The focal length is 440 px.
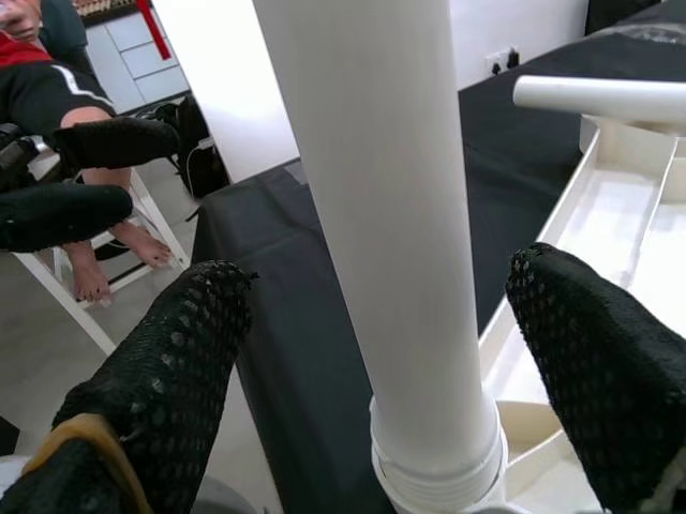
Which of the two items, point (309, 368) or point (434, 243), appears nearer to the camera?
point (434, 243)

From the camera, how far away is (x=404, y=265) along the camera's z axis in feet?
0.321

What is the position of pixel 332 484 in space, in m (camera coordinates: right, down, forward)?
(-0.005, 0.096, 0.180)

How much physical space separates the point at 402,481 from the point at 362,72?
5.10 inches

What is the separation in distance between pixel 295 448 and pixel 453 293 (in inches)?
5.16

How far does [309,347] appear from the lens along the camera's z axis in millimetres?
241

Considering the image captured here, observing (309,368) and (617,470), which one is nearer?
(617,470)

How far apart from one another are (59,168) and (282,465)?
0.213 metres

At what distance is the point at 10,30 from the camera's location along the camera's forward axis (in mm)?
979

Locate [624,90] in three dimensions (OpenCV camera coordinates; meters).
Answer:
(0.191, -0.112, 0.295)

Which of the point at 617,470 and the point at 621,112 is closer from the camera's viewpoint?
the point at 617,470

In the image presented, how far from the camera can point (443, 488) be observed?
13.9cm

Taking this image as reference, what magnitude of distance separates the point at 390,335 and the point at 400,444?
5.0 centimetres

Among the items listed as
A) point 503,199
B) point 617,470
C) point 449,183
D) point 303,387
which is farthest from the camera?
point 503,199

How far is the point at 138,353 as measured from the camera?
0.064 meters

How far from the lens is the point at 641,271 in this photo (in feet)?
0.761

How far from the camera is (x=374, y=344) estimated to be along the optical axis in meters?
0.115

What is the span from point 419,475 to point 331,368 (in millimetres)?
93

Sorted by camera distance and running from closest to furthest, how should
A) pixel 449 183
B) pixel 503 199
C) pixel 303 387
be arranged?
pixel 449 183, pixel 303 387, pixel 503 199

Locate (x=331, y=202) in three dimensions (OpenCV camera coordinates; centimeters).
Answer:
(-0.3, -1.1, 9.6)

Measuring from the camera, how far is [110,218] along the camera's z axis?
20.2 cm

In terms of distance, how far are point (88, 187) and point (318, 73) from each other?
16.0 cm

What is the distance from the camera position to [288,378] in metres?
0.228
